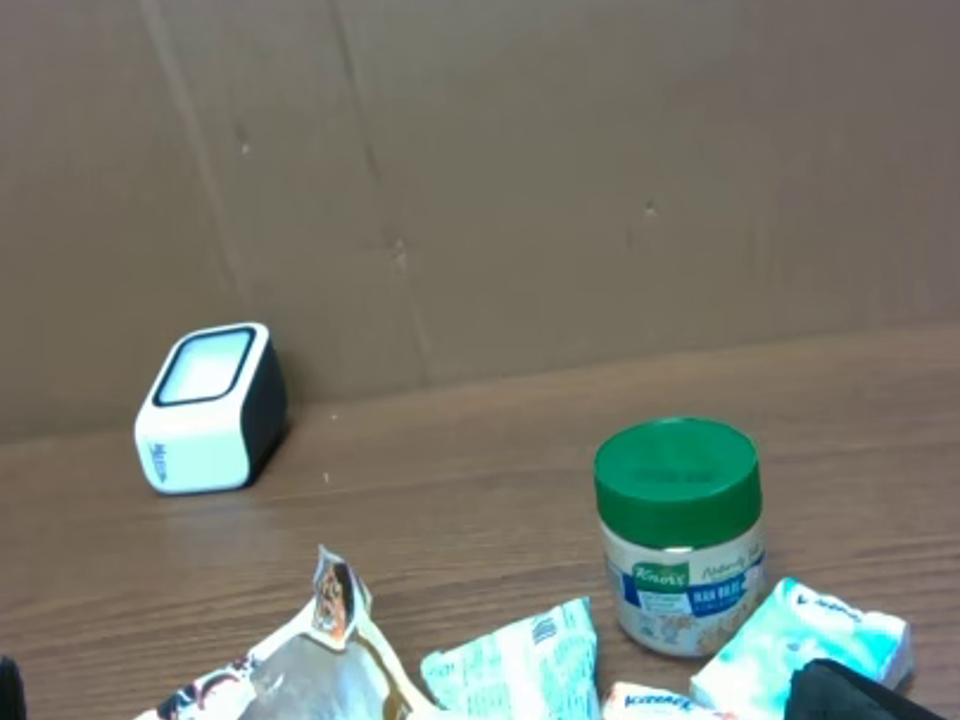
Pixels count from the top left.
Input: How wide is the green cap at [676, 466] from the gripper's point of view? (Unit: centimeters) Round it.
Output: 6
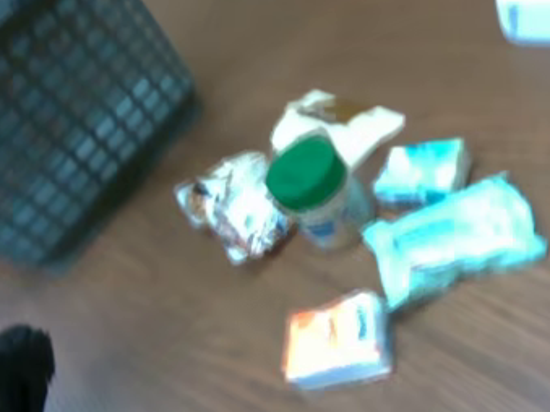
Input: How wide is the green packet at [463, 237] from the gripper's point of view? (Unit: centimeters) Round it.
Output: 6
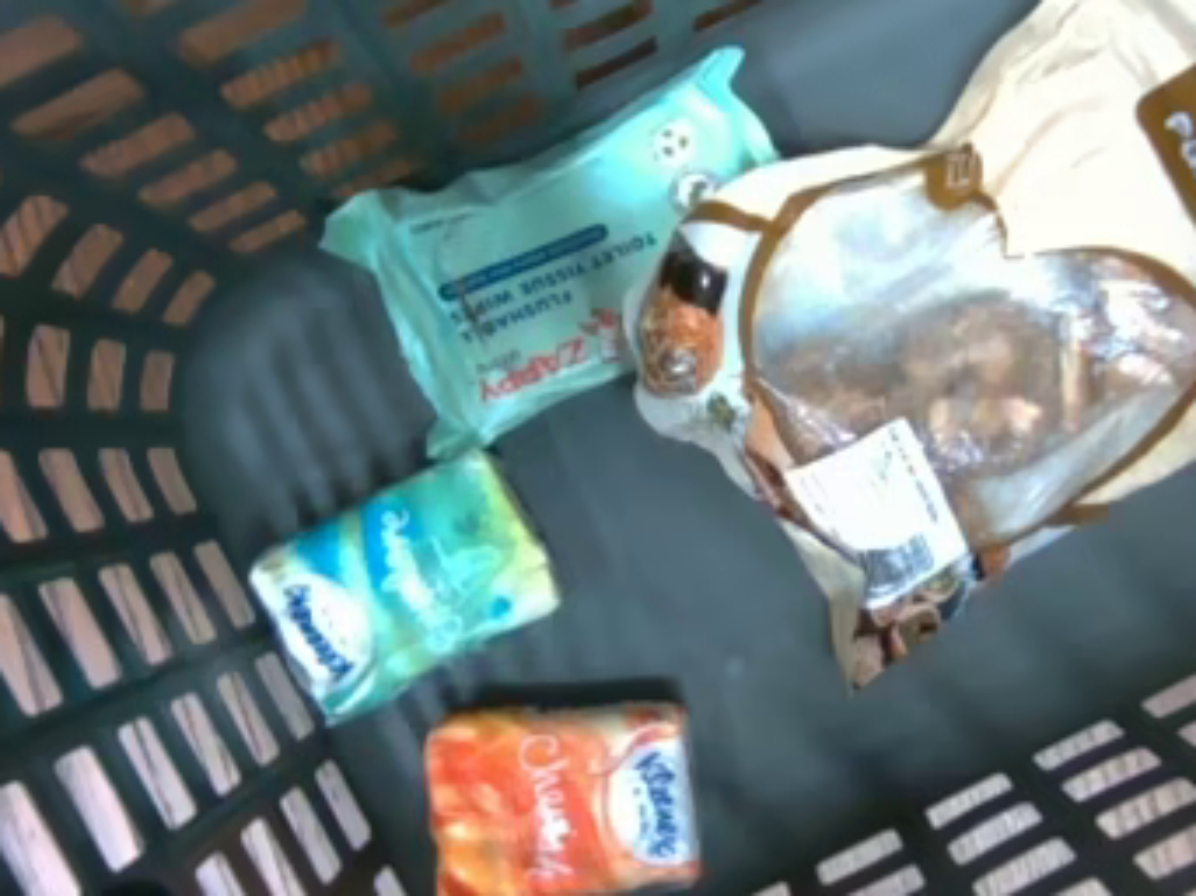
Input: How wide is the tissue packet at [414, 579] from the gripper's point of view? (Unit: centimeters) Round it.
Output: 5
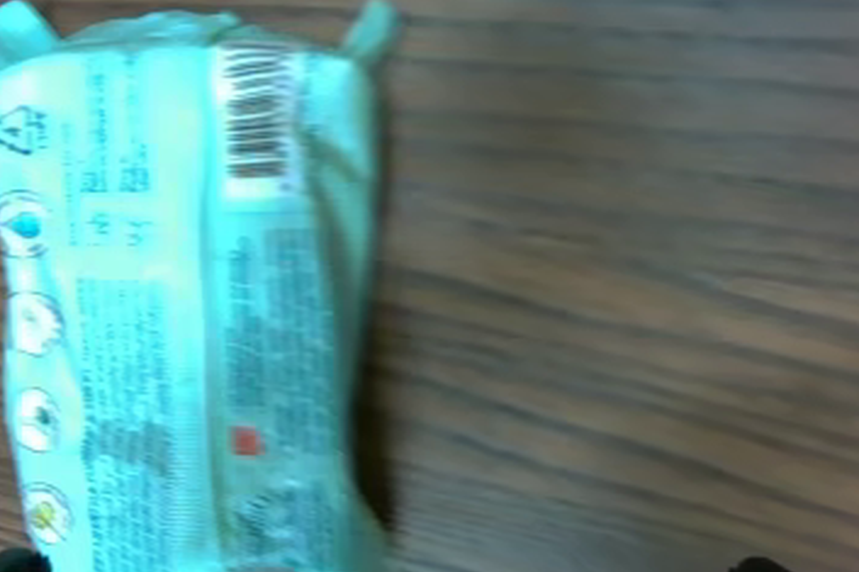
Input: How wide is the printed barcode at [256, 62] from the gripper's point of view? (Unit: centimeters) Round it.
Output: 1
